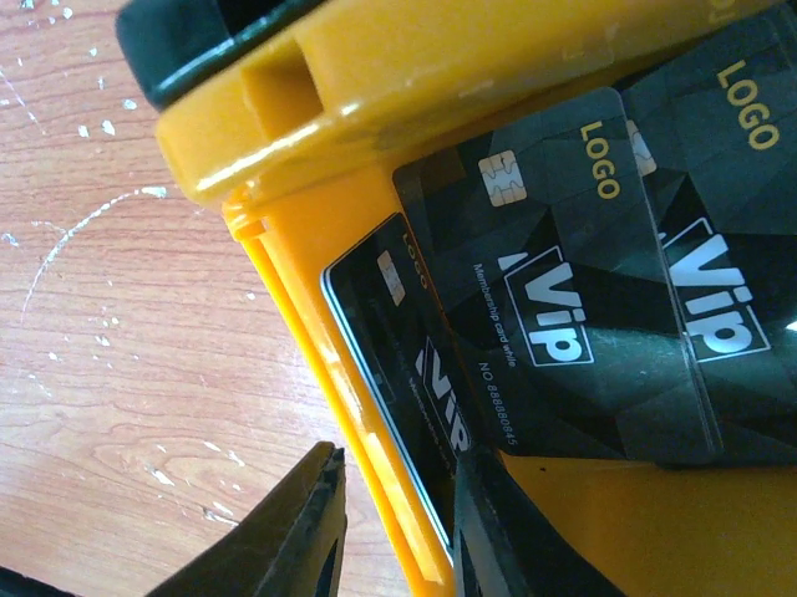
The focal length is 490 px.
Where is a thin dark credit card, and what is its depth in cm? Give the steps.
Location: (529, 214)
Edges: (502, 129), (627, 458)
Size in the image = √((627 − 502)² + (458 − 129)²) = 352 px
Actual size ≈ 7.9 cm
Distance = focal length × actual size ÷ size in the image = 490 × 7.9 ÷ 352 = 11.0 cm
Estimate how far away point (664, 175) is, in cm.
8.9
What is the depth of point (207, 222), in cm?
15.6
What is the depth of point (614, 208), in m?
0.10
